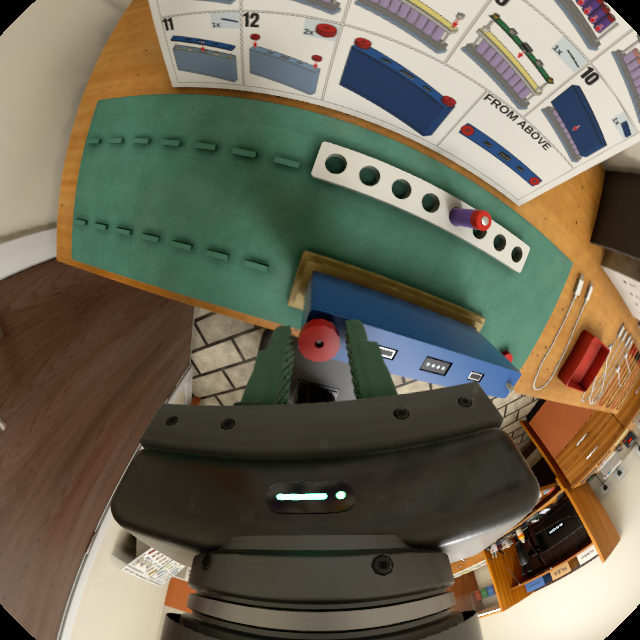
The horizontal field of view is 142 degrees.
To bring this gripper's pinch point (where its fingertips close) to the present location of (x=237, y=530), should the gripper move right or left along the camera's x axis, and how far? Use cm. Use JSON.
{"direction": "left", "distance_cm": 1.6}

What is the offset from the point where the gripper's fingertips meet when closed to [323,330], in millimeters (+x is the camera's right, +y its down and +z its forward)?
(3, -4, -14)

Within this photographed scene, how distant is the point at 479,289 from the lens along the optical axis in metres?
0.271

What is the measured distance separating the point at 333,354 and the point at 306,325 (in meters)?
0.024

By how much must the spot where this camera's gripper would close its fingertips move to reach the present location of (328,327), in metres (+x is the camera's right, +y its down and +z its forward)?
(0.005, -0.006, -0.014)

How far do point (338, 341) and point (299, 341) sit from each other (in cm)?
2.3

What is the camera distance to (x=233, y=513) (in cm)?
4.2

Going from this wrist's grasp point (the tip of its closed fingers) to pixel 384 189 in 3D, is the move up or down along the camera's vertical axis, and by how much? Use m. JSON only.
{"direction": "up", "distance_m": 0.133}

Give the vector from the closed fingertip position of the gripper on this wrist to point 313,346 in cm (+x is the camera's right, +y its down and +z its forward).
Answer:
(-0.3, 0.5, -0.9)

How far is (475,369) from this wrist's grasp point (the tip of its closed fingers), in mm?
132

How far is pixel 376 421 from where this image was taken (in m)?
0.066

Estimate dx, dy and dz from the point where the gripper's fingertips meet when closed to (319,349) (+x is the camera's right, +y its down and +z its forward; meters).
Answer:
(0.000, 0.007, -0.008)

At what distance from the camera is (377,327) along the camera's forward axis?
16.6cm

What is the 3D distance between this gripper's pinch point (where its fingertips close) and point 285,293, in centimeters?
12.1

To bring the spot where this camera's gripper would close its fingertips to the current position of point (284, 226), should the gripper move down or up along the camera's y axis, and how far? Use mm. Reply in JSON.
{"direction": "up", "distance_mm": 103}

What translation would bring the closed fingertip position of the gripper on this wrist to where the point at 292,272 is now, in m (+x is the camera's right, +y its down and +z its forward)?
(-0.028, -0.060, 0.099)

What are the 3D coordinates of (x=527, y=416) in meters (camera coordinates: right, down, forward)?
(1.742, 0.810, 1.565)

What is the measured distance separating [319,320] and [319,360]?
0.082ft

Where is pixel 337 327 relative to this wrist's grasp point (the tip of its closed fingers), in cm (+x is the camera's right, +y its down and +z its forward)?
(1.2, -0.6, 0.0)

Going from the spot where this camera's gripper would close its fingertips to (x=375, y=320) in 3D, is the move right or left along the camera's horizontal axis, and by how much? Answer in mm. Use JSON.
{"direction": "right", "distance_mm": 39}
